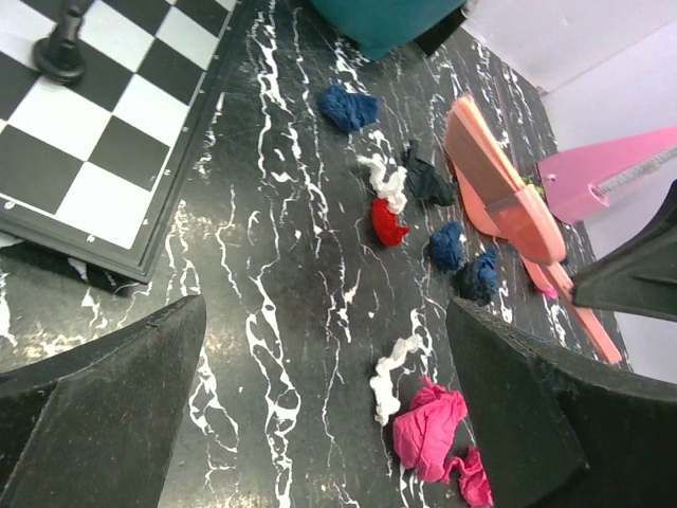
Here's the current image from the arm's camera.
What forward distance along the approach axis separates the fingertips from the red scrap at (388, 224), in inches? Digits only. 7.0
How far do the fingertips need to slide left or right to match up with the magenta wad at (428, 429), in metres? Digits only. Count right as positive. +0.073
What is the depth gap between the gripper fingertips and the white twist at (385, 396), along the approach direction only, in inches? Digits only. 1.6
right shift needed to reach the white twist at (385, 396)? yes
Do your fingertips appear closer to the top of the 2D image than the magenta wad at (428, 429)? yes
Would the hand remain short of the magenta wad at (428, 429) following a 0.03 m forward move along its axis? no
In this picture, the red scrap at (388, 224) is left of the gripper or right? right
